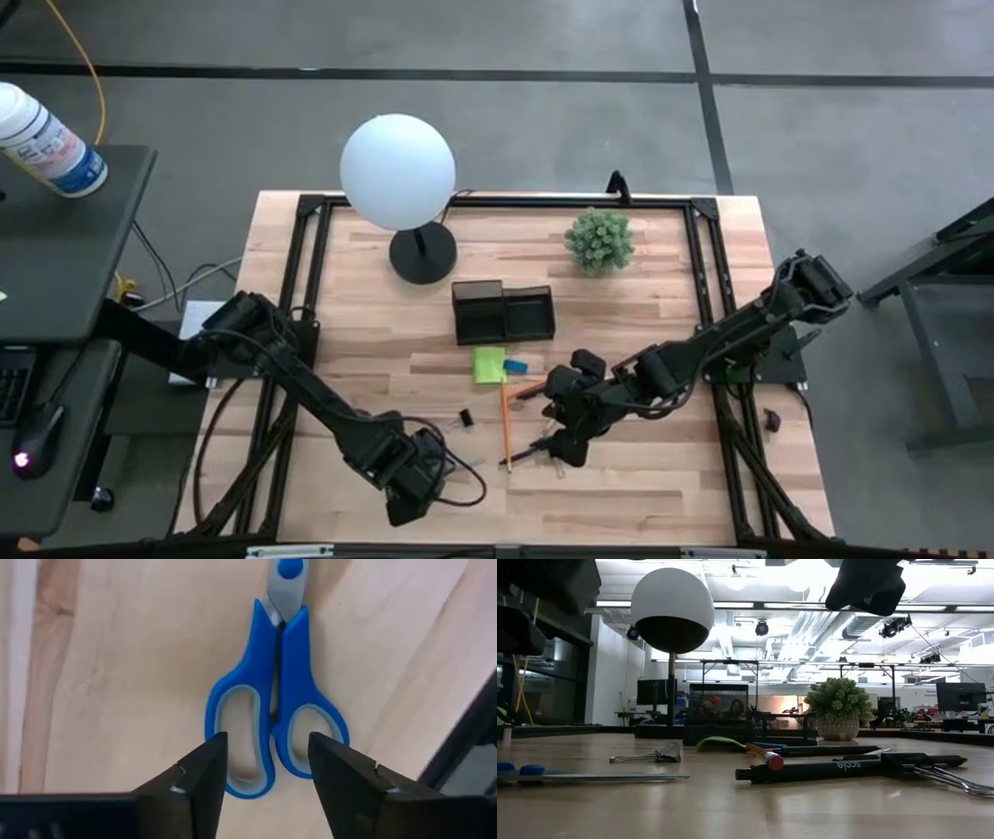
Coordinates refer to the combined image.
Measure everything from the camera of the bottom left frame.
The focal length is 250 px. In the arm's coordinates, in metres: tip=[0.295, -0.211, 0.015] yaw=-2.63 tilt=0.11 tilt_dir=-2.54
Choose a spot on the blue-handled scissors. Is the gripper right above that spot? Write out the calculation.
Blue-handled scissors: at (292, 676)
Where the gripper would land: (266, 728)
Gap right in the picture ~ 0.011 m
Gap up in the picture ~ 0.027 m
Picture right, in the arm's axes = (cos(yaw), sin(yaw)) = (cos(-2.63), sin(-2.63)) = (-0.872, -0.490)
Picture up, in the arm's axes = (-sin(yaw), cos(yaw)) = (0.490, -0.872)
Move = gap right * picture right + gap up * picture up = 0.011 * (-0.872, -0.490) + 0.027 * (0.490, -0.872) = (0.004, -0.029) m
Goal = tip + move = (0.295, -0.211) + (0.004, -0.029) = (0.299, -0.240) m
Length of the move = sqrt(0.004**2 + (-0.029)**2) = 0.029 m
Lined up (within 0.02 m)? 0.029 >= 0.02, so no
